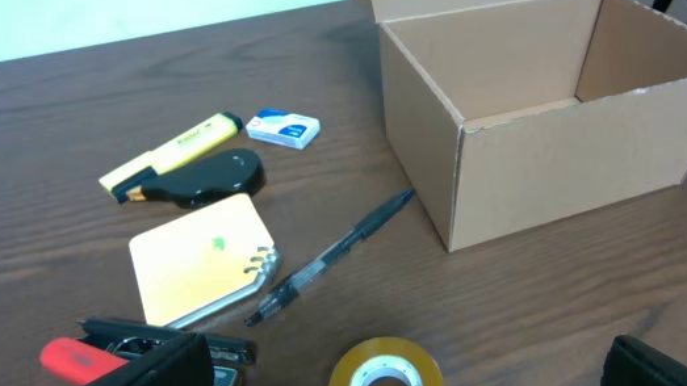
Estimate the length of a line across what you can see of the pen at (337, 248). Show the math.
Actual size: about 14.1 cm
Endpoints: (246, 325), (406, 191)
Size in the image = sqrt((406 - 246)^2 + (325 - 191)^2) = 209 px
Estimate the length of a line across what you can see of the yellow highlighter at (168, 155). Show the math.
Actual size: about 11.4 cm
Endpoints: (108, 191), (236, 115)
Size in the image = sqrt((236 - 108)^2 + (191 - 115)^2) = 149 px
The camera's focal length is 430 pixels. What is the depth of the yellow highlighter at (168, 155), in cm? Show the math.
Distance from the camera = focal length * actual size / size in the image = 430 * 11.4 / 149 = 32.9 cm
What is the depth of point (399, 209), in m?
0.308
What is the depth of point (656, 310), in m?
0.248
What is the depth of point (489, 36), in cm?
33.1
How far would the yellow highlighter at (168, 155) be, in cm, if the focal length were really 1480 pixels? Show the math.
Distance from the camera = focal length * actual size / size in the image = 1480 * 11.4 / 149 = 113.2 cm
